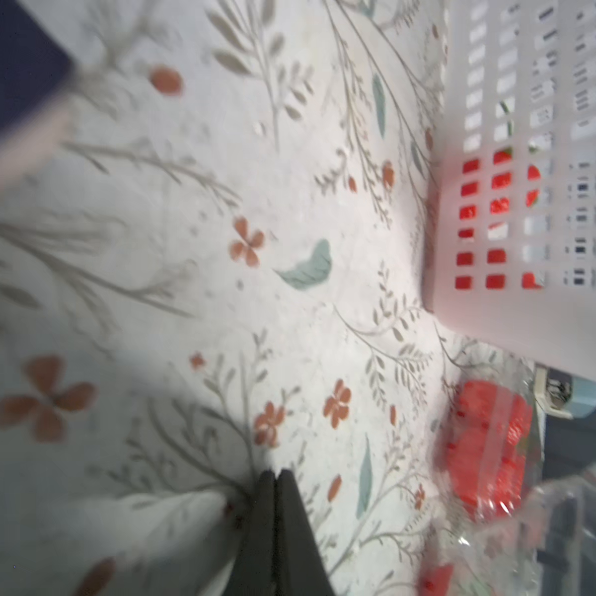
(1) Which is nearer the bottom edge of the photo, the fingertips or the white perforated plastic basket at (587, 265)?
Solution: the fingertips
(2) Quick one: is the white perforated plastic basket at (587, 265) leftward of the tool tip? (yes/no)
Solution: no
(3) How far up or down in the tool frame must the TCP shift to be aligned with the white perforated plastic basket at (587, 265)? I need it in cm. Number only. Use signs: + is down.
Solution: -4.5
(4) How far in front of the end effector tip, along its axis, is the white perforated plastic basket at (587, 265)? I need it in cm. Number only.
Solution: 4.7
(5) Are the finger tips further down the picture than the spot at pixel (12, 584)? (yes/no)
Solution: no
